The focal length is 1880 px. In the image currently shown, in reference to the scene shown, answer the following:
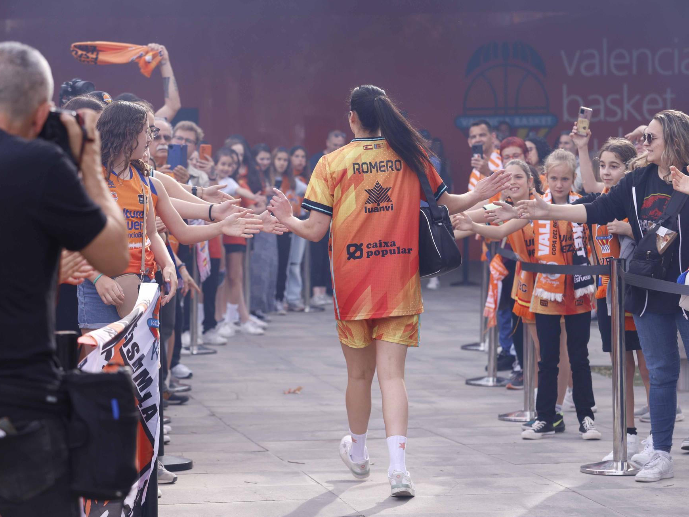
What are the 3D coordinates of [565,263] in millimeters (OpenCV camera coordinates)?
(1464, 30, 12438)

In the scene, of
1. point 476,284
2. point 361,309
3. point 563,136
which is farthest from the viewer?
point 476,284

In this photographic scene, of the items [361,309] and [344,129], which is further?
[344,129]

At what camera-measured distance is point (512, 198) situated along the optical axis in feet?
41.6

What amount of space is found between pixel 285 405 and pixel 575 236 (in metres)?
2.89

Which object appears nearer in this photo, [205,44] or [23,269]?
[23,269]

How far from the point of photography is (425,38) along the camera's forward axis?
106 ft

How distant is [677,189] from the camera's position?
9.42 m

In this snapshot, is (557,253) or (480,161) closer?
(557,253)

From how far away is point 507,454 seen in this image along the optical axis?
11144 mm

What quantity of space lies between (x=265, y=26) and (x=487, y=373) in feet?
54.5

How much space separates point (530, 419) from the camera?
12773 millimetres

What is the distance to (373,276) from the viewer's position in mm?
9626

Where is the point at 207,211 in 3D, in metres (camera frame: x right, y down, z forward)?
(-0.76, -0.26, 10.44)

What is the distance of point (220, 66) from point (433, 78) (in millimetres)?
3735

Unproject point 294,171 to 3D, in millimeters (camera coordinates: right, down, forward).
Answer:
(-679, -1177, 25505)

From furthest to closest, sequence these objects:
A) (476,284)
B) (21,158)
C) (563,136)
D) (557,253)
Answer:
(476,284), (563,136), (557,253), (21,158)

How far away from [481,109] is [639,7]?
322 centimetres

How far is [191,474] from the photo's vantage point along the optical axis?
10147 mm

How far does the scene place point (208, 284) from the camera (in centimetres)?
1932

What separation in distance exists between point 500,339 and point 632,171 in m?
7.13

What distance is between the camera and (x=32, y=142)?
4.65 metres

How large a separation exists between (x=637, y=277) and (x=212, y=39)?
22.3m
